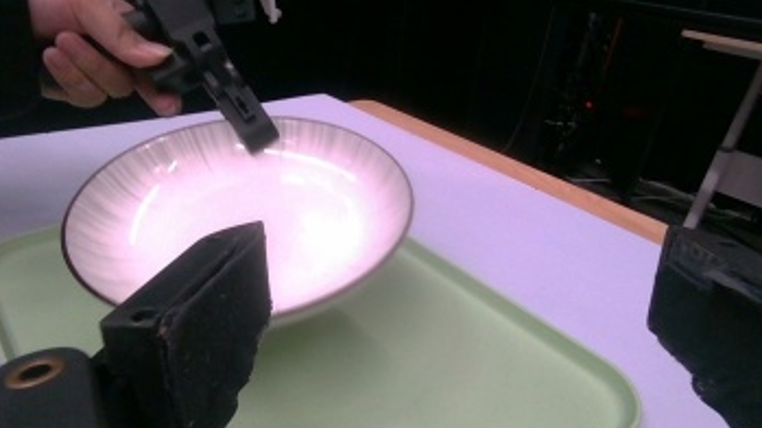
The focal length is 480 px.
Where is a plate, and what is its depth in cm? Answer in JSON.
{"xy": [186, 186], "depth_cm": 30.9}
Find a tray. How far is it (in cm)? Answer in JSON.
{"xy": [420, 389], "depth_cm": 27.9}
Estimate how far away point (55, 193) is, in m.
0.420
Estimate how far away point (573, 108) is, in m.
2.133
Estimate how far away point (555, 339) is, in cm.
31.6
